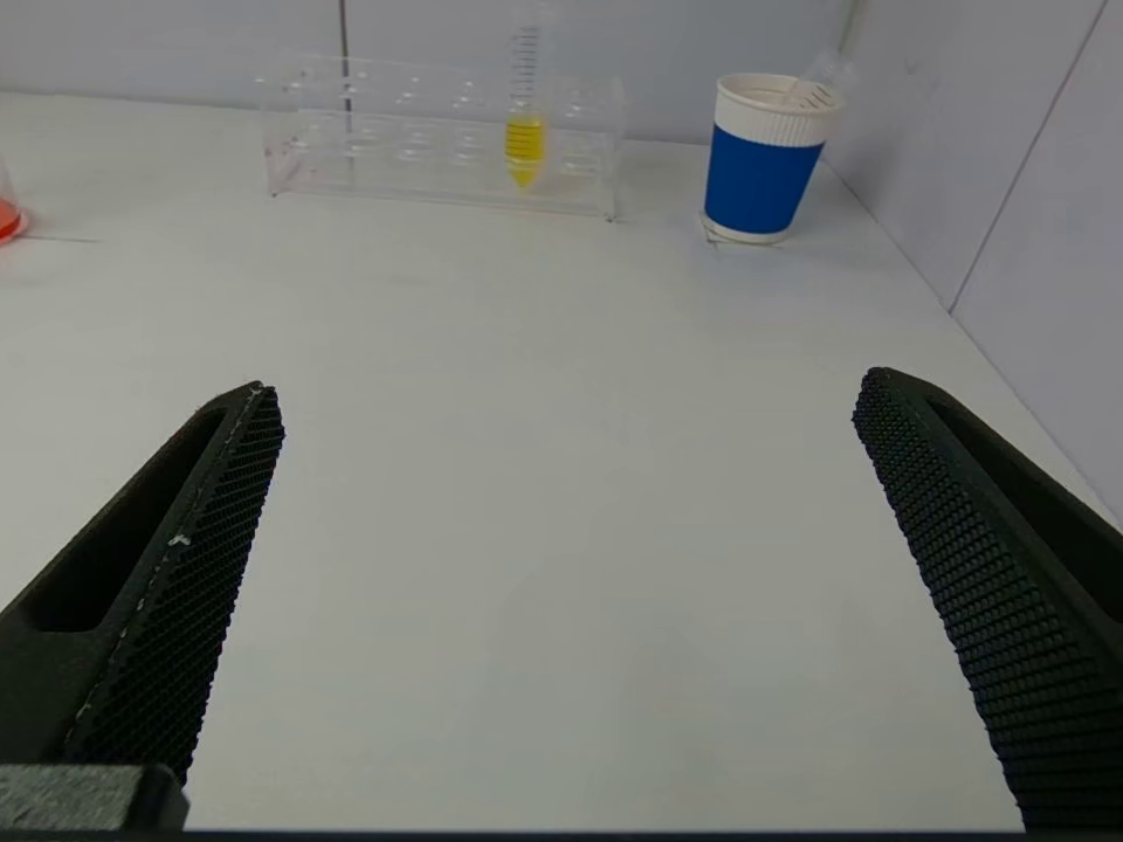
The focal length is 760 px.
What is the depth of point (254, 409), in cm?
11.7
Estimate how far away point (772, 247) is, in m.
0.50
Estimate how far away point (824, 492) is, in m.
0.32
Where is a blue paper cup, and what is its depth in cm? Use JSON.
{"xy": [777, 112], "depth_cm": 44.4}
